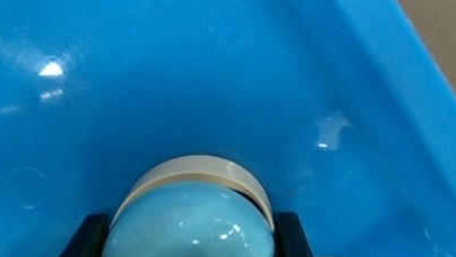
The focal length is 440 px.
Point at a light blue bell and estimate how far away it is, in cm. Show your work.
Position in the image: (192, 255)
Endpoints: (104, 248), (275, 248)
Apparent size = 275 - 104 = 171 px
Actual size: about 5.0 cm
Distance from the camera = focal length * actual size / apparent size = 440 * 5.0 / 171 = 12.9 cm
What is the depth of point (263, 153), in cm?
15.2
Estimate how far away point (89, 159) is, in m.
0.155
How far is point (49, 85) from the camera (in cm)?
15.2
